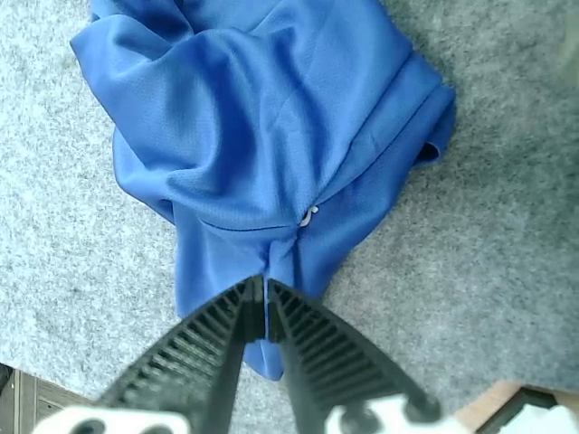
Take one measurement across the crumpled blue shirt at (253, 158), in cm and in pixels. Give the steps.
Real size ≈ 16.2 cm
Endpoints: (113, 158), (439, 158)
Size in pixels = 439 − 113 = 326 px
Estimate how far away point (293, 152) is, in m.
0.179
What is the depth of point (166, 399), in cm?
8.0
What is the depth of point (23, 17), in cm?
29.1
